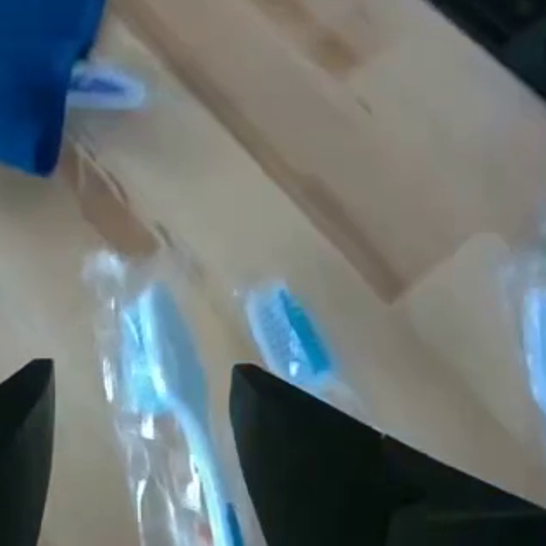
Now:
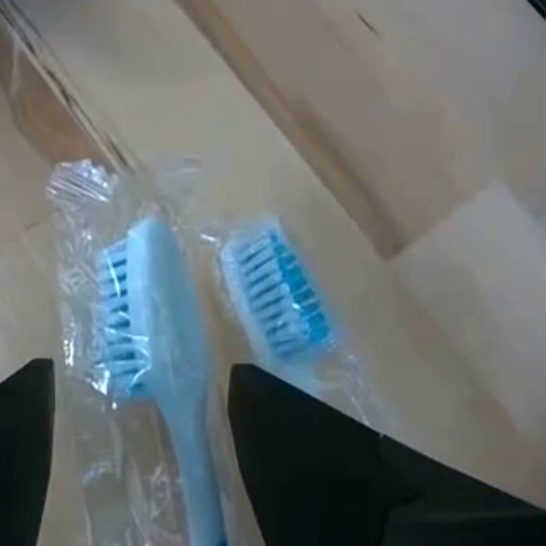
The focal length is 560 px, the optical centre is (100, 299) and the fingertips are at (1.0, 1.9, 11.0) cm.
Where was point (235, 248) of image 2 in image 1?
[256, 302]
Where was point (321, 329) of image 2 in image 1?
[322, 362]
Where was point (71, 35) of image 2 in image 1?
[122, 140]
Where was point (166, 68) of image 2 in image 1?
[197, 160]
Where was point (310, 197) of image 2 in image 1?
[319, 254]
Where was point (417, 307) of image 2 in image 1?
[416, 341]
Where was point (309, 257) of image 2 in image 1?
[316, 306]
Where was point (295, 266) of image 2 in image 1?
[301, 314]
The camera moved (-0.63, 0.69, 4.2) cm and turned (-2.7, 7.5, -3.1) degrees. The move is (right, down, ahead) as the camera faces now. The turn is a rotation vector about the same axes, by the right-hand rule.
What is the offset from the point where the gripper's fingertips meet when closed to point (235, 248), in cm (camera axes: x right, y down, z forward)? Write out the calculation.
In image 1: (256, 302)
Lens distortion: small
With the camera's turn undone = (256, 302) rotated by (2.7, -7.5, 3.1) degrees = (180, 282)
Parallax in x = 180 - 235 = -55 px
Pixels from centre = 180 - 100 = 80 px
Depth = (focal length × move right - pixels from centre × move ahead) / parallax = (560 × (-0.63) - 80 × 4.2) / (-55) = (-352.8 - 336) / (-55) = -688.8 / (-55) = 12.5 cm
Right of the camera = (x - centre x) × depth / focal length = (235 - 100) × 12.5 / 560 = 3.0 cm
Down from the camera = (y - centre y) × depth / focal length = (248 - 299) × 12.5 / 560 = -1.1 cm
From the fingertips = (right, down, depth) - fingertips = (3.0, -1.1, 12.5) - (1.0, 1.9, 11.0) = (2.0, -3.0, 1.5) cm
Between the fingers? no
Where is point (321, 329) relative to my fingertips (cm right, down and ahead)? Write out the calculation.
In image 1: (322, 362)
Lens distortion: small
With the camera's turn undone = (322, 362) rotated by (2.7, -7.5, 3.1) degrees = (237, 343)
Parallax in x = 237 - 321 = -84 px
Pixels from centre = 237 - 100 = 137 px
Depth = (focal length × move right - pixels from centre × move ahead) / parallax = (560 × (-0.63) - 137 × 4.2) / (-84) = (-352.8 - 575.4) / (-84) = -928.2 / (-84) = 11.1 cm
Right of the camera = (x - centre x) × depth / focal length = (321 - 100) × 11.1 / 560 = 4.4 cm
Down from the camera = (y - centre y) × depth / focal length = (329 - 299) × 11.1 / 560 = 0.6 cm
From the fingertips = (right, down, depth) - fingertips = (4.4, 0.6, 11.1) - (1.0, 1.9, 11.0) = (3.4, -1.3, 0.1) cm
Between the fingers? maybe
